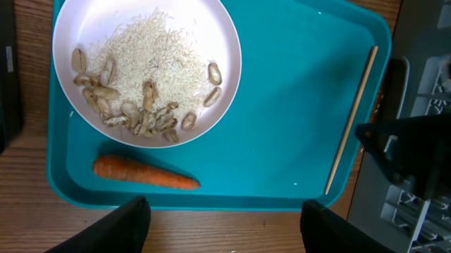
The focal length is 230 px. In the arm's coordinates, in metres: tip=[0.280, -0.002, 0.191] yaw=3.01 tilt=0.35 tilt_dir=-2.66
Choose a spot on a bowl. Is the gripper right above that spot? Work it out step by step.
Bowl: at (89, 17)
Spot straight below the gripper: (179, 116)
Error right in the picture ≈ -0.082 m
Error up in the picture ≈ 0.103 m
Picture right, in the arm's axes = (cos(yaw), sin(yaw)) = (cos(3.01), sin(3.01)) = (-0.991, 0.131)
Picture up, in the arm's axes = (-sin(yaw), cos(yaw)) = (-0.131, -0.991)
Move = error right × picture right + error up × picture up = -0.082 × (-0.991, 0.131) + 0.103 × (-0.131, -0.991) = (0.068, -0.113) m
Target = tip + move = (0.280, -0.002) + (0.068, -0.113) = (0.348, -0.115) m
Distance to move = √(0.068² + (-0.113)²) = 0.132 m
Lined up (within 0.02 m)? 0.132 ≥ 0.02, so no
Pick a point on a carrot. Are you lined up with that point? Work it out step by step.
Carrot: at (115, 168)
Spot straight below the gripper: (179, 116)
Error right in the picture ≈ -0.072 m
Error up in the picture ≈ -0.050 m
Picture right, in the arm's axes = (cos(yaw), sin(yaw)) = (cos(3.01), sin(3.01)) = (-0.991, 0.131)
Picture up, in the arm's axes = (-sin(yaw), cos(yaw)) = (-0.131, -0.991)
Move = error right × picture right + error up × picture up = -0.072 × (-0.991, 0.131) + (-0.050) × (-0.131, -0.991) = (0.078, 0.040) m
Target = tip + move = (0.280, -0.002) + (0.078, 0.040) = (0.358, 0.038) m
Distance to move = √(0.078² + 0.040²) = 0.088 m
Lined up (within 0.02 m)? 0.088 ≥ 0.02, so no
